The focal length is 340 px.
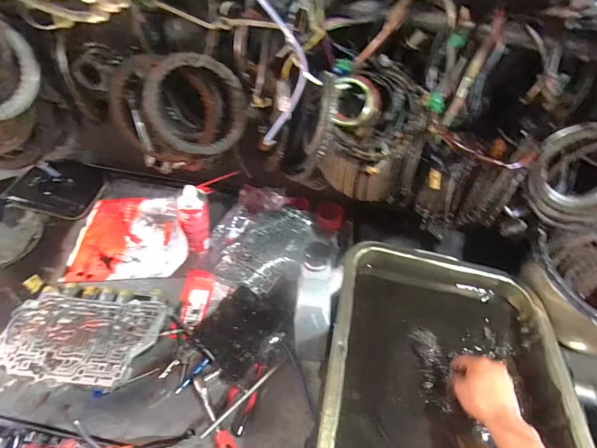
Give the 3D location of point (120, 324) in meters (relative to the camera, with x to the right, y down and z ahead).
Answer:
(-0.309, 0.176, 0.592)

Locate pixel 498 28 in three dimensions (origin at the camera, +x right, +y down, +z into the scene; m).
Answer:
(0.276, -0.270, 0.470)

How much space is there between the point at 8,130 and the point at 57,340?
16.97 inches

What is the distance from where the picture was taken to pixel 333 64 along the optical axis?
0.500m

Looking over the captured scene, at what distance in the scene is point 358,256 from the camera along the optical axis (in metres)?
0.663

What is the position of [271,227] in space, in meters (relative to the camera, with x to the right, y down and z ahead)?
(-0.063, 0.009, 0.798)

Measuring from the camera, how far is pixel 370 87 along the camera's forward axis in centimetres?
51.6

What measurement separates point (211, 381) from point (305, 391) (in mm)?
171

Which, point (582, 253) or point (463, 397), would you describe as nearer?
point (463, 397)

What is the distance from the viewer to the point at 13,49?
23.58 inches

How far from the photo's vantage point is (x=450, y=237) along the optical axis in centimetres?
81.4

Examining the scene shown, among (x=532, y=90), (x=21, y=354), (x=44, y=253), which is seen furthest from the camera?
(x=44, y=253)

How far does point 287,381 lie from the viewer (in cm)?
62.1

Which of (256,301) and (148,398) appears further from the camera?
(256,301)

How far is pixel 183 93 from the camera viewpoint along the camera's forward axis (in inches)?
28.60

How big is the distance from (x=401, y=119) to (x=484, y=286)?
367 millimetres

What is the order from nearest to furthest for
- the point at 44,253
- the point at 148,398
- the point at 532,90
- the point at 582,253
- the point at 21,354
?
the point at 532,90
the point at 21,354
the point at 148,398
the point at 582,253
the point at 44,253

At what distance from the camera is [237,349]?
2.094 ft

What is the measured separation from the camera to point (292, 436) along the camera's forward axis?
0.568 metres

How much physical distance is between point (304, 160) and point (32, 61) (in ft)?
1.671

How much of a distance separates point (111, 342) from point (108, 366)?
0.040 metres

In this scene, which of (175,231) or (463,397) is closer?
(463,397)

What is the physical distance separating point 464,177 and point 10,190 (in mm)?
1111
